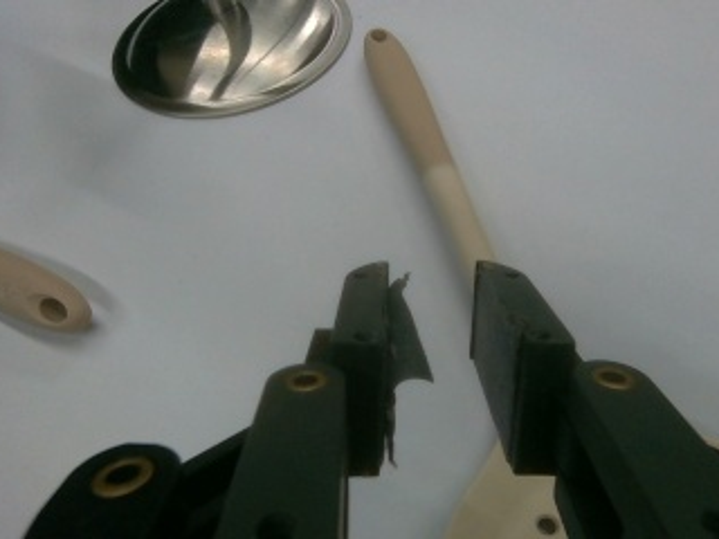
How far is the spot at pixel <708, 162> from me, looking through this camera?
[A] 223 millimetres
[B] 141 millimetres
A
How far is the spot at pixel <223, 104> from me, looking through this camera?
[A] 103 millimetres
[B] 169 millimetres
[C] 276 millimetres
C
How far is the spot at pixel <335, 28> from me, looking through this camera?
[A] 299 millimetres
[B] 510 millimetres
A
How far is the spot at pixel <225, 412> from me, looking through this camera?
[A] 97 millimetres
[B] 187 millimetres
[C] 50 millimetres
B
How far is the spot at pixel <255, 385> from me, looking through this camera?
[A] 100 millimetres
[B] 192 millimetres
B
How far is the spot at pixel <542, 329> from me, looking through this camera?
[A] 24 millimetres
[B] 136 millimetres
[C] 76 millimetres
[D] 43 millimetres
C
